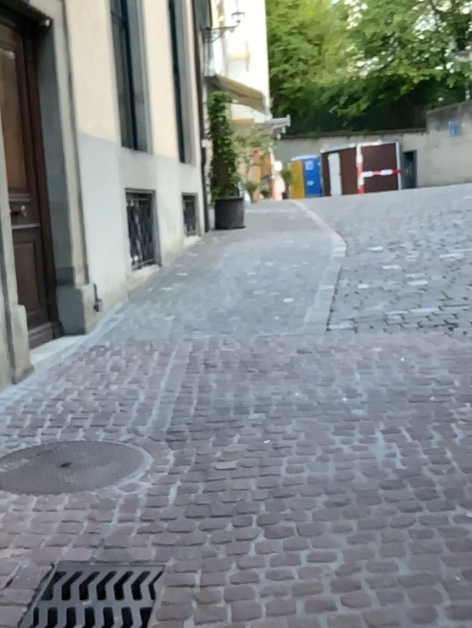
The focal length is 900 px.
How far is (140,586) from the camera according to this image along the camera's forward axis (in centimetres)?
277

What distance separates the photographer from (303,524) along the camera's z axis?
10.3 feet

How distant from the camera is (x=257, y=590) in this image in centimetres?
268

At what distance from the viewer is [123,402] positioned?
15.7 feet

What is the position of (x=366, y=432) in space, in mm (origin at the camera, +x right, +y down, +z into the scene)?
(584, 530, 4047)

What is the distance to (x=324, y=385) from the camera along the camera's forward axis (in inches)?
190

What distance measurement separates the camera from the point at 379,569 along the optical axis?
2.73 metres

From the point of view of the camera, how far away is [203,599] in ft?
8.72

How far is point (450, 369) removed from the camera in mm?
4888

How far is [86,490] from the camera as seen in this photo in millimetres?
3611
